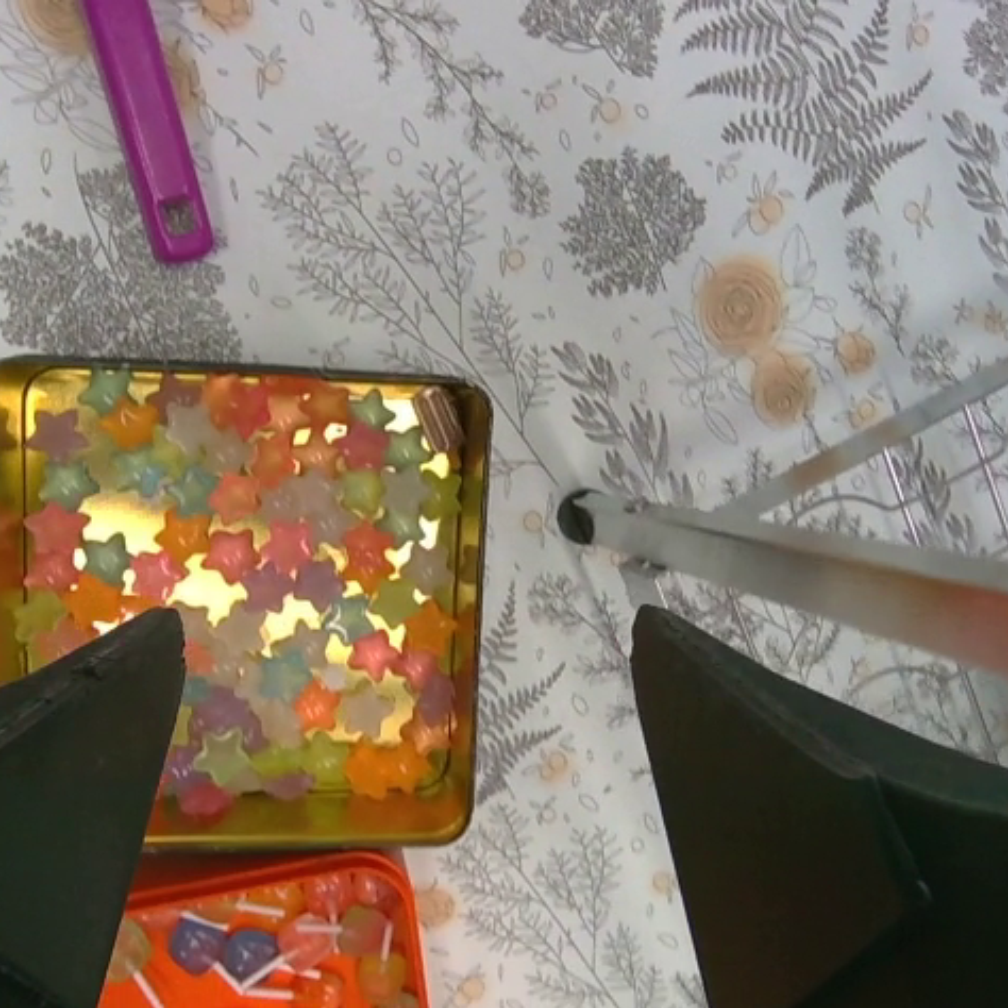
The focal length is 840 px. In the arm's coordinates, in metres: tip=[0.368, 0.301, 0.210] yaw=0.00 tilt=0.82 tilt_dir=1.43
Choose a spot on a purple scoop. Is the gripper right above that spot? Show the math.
Purple scoop: pixel (124, 32)
Where the gripper would land: (345, 539)
Gap right in the image: about -0.076 m
Gap up in the image: about 0.173 m
Image right, in the arm's axes = (cos(yaw), sin(yaw)) = (cos(0.00), sin(0.00)) = (1.000, 0.000)
Image up, in the arm's axes = (-sin(yaw), cos(yaw)) = (0.000, 1.000)
Move = gap right * image right + gap up * image up = -0.076 * (1.000, 0.000) + 0.173 * (0.000, 1.000) = (-0.076, 0.173) m
Goal = tip + move = (0.368, 0.301) + (-0.076, 0.173) = (0.292, 0.474) m
Distance to move = sqrt((-0.076)^2 + 0.173^2) = 0.189 m
Lined up (within 0.02 m)? 0.189 >= 0.02, so no
